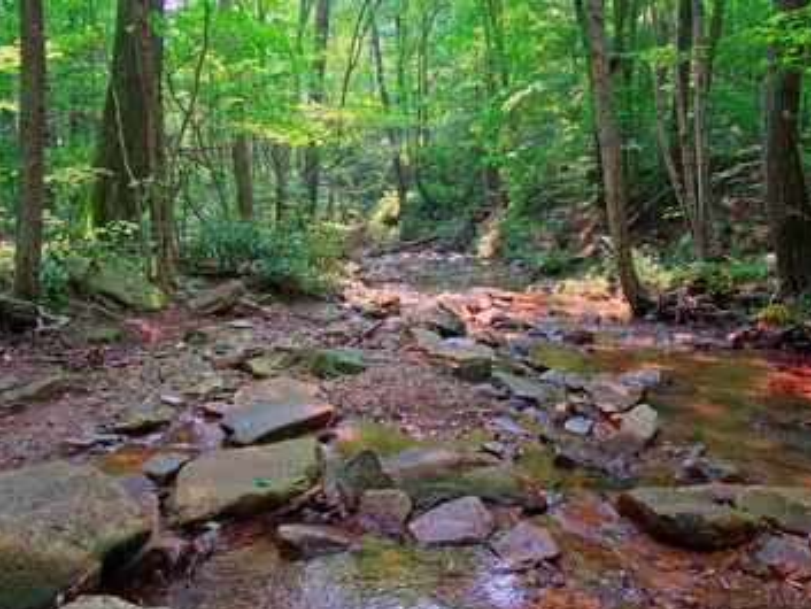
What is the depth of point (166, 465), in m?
5.248
